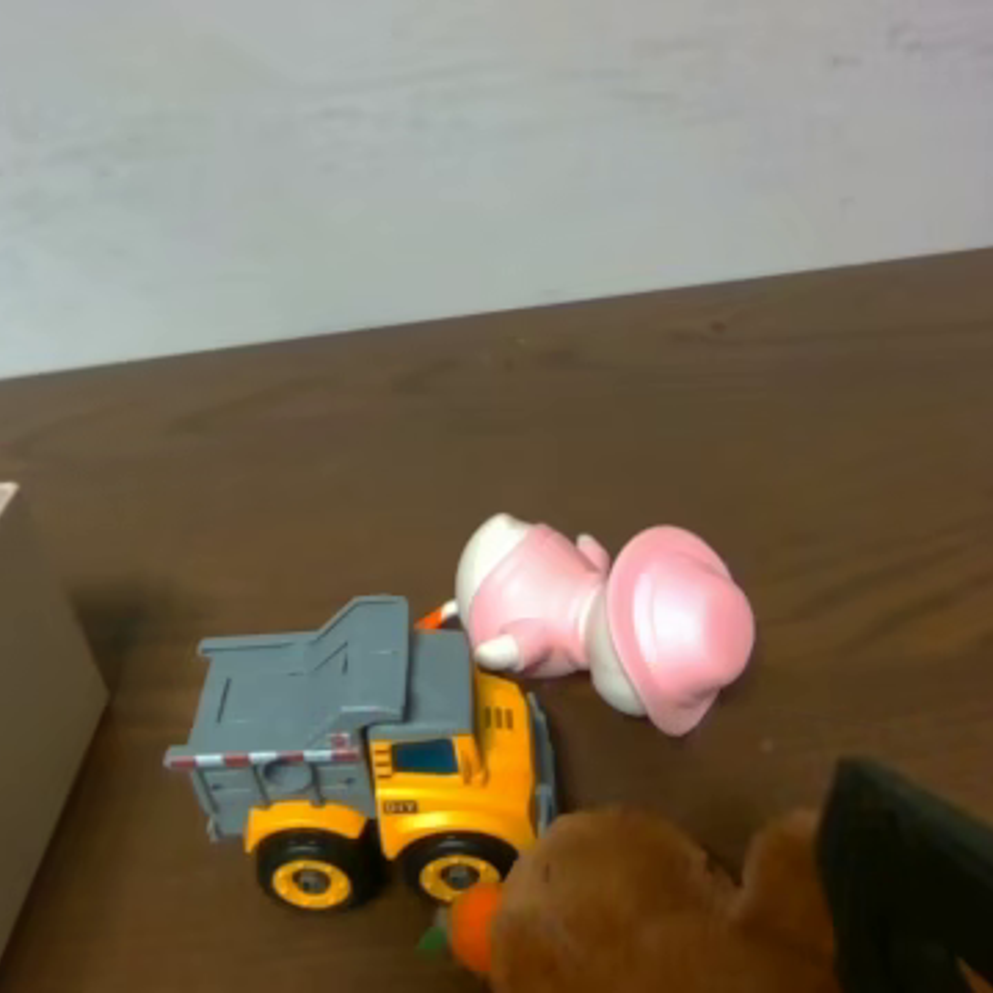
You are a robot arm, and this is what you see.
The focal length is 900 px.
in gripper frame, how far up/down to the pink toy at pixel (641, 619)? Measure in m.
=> 0.078 m down
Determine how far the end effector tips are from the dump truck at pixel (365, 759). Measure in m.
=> 0.142 m
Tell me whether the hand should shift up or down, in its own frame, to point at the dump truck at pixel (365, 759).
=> down
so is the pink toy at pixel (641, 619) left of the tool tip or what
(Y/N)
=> N
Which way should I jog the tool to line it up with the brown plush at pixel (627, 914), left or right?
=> right
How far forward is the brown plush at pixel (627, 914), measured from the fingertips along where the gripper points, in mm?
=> 55 mm
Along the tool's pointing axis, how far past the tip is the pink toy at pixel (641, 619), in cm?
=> 16.2 cm
